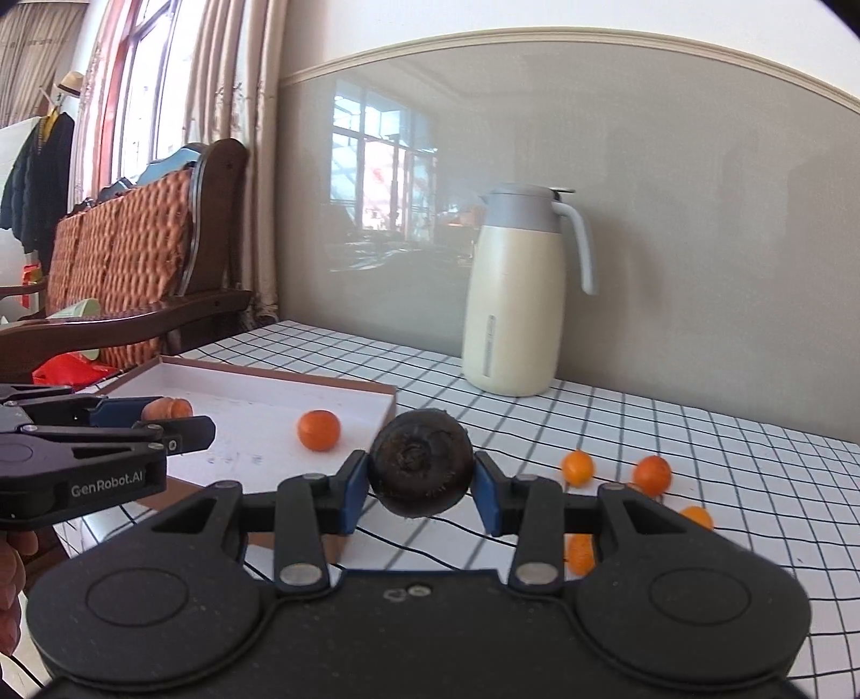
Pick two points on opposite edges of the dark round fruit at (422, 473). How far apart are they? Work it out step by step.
Actual size ≈ 3.6 cm
Endpoints: (415, 410), (427, 516)
Apparent size = √((427 − 415)² + (516 − 410)²) = 107 px
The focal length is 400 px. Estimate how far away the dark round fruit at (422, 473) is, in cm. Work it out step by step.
Distance = focal length × actual size ÷ apparent size = 400 × 3.6 ÷ 107 = 13.5 cm
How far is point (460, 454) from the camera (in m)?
0.129
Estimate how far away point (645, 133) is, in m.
0.448
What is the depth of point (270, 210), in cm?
78.6
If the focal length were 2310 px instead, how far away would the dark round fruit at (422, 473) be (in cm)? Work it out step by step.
Distance = focal length × actual size ÷ apparent size = 2310 × 3.6 ÷ 107 = 77.7 cm
